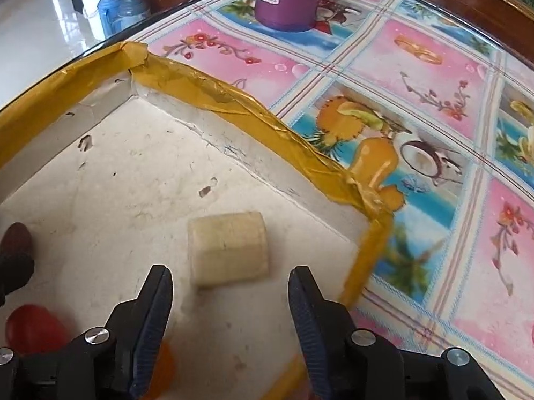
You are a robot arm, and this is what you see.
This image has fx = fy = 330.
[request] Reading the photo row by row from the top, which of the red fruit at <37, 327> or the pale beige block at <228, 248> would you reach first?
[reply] The pale beige block.
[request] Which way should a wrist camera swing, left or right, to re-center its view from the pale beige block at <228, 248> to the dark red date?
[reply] Left.
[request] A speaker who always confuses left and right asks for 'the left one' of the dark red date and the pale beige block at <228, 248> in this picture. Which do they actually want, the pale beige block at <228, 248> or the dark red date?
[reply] The pale beige block.
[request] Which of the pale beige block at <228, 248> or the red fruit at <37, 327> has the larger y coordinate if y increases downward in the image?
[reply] The red fruit.
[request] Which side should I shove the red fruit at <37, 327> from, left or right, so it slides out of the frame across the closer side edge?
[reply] Right.
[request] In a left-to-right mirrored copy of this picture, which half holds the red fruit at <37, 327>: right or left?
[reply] Right.
